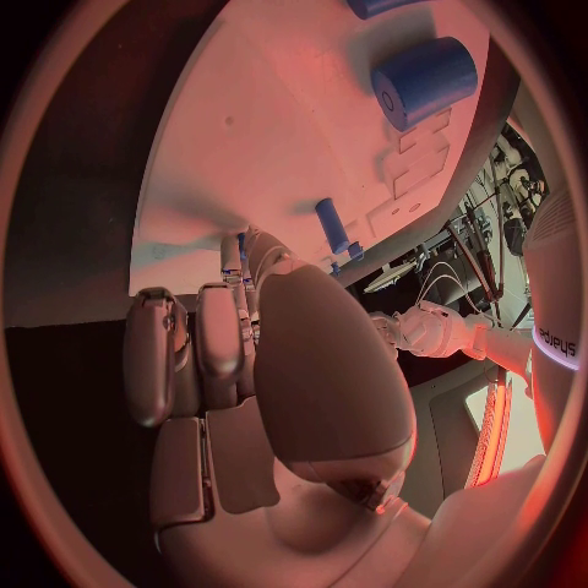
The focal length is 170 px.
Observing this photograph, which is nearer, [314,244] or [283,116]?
[283,116]

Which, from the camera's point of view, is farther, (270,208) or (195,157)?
(270,208)

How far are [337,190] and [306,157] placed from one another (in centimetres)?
5.3

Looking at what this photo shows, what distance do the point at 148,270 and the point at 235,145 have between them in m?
0.133

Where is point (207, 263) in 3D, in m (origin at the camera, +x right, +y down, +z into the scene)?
(-0.092, -0.026, 0.170)

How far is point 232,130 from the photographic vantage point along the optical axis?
6.7 cm

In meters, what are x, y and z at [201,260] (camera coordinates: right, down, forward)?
(-0.094, -0.028, 0.159)

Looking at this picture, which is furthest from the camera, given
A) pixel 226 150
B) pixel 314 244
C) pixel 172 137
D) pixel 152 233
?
pixel 314 244

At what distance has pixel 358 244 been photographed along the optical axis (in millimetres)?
260

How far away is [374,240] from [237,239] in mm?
280

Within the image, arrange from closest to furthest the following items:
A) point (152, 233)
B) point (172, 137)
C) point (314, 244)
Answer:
point (172, 137) < point (152, 233) < point (314, 244)

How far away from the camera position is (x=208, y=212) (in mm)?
108

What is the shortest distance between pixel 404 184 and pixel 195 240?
205 millimetres

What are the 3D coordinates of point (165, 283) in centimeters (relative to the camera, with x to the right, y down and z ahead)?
(-14.6, -0.9, 16.3)

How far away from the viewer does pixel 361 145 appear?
10.1 cm

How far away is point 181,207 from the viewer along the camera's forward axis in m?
0.092

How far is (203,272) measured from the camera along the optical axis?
18.1 cm

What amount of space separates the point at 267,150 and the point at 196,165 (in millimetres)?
42

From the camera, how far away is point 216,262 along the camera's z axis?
6.90 inches

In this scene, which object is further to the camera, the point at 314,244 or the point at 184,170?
the point at 314,244

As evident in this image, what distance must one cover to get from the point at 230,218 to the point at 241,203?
0.050 feet

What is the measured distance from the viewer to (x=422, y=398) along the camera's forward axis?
2.103 metres

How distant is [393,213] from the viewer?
210 mm
